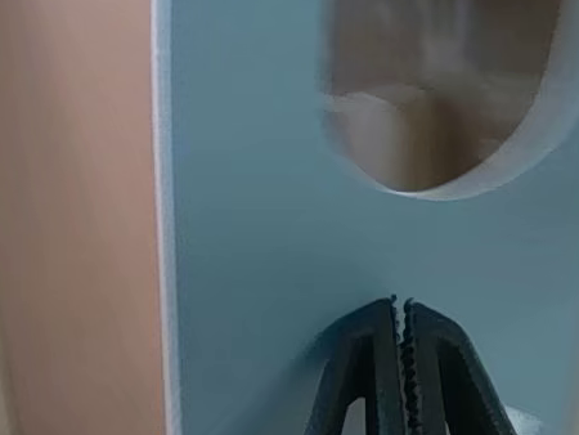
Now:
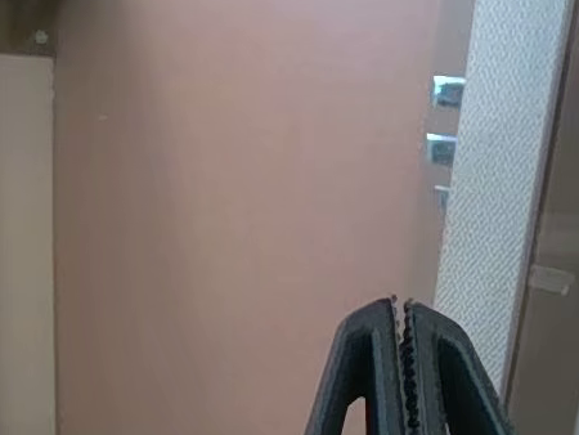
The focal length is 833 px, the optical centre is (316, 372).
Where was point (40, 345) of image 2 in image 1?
out of view
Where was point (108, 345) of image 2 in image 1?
[30, 261]
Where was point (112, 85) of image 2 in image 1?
out of view
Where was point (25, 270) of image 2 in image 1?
out of view
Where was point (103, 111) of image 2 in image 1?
out of view
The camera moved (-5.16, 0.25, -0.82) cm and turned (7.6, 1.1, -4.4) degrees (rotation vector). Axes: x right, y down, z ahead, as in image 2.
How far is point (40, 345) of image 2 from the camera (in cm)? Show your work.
In image 1: out of view, so can't triangulate
Depth ≈ 54.6 cm
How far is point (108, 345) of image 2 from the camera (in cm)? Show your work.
In image 1: (30, 261)
Lens distortion: small
Corrected for the turn = (30, 261) rotated by (-7.6, -1.1, 4.4) degrees = (20, 350)
Parallax in x = 20 - 108 = -88 px
Pixels from centre = 20 - 316 = -296 px
Depth = (focal length × move right - pixels from centre × move ahead) / parallax = (833 × (-5.16) - (-296) × (-0.82)) / (-88) = (-4298.28 - 242.72) / (-88) = -4541 / (-88) = 51.6 cm
